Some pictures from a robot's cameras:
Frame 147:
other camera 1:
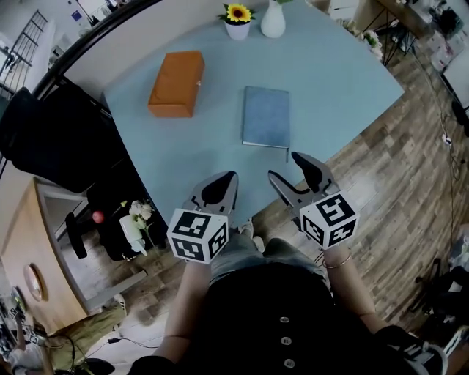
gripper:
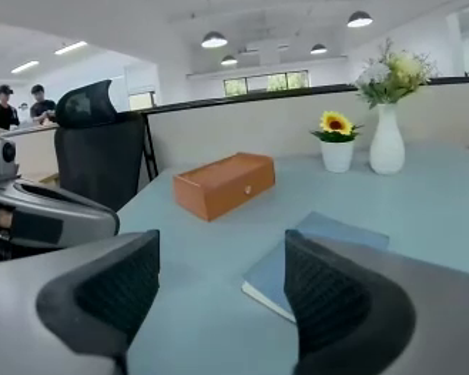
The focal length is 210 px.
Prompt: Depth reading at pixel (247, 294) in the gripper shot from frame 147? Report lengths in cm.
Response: roughly 29.8 cm

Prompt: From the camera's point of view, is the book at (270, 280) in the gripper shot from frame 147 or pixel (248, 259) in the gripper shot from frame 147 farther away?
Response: pixel (248, 259) in the gripper shot from frame 147

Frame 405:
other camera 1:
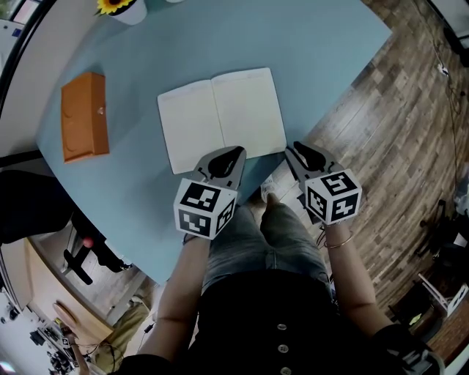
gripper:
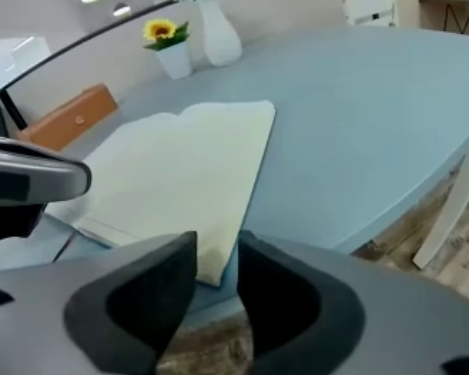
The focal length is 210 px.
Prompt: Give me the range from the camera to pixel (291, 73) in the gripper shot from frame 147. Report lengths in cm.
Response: roughly 518.8 cm

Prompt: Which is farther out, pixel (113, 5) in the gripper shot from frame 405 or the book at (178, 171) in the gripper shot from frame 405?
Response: pixel (113, 5) in the gripper shot from frame 405

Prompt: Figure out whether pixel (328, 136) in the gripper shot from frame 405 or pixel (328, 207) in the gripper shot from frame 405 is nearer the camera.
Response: pixel (328, 207) in the gripper shot from frame 405

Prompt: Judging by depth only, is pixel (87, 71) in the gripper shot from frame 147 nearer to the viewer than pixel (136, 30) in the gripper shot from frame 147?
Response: no

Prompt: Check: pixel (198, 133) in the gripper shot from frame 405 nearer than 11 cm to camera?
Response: no

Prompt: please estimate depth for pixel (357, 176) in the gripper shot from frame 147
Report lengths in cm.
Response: roughly 58.5 cm

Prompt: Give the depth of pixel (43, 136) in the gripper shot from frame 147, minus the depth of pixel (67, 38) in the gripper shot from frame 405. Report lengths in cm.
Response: -225.7 cm

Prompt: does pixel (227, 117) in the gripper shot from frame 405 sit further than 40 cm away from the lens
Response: no

